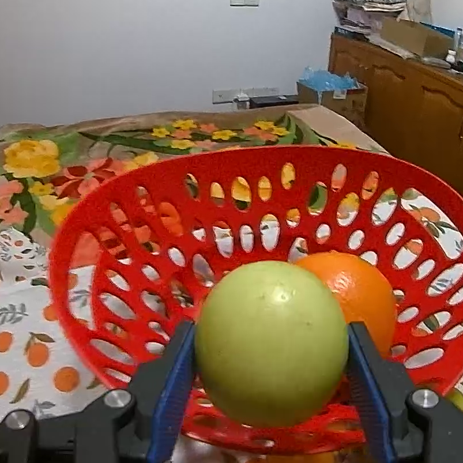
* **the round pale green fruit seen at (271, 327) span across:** 4.5 centimeters
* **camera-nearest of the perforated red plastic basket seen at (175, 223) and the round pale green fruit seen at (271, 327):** The round pale green fruit
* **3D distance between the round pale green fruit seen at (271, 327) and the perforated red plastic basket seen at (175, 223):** 19.8 centimeters
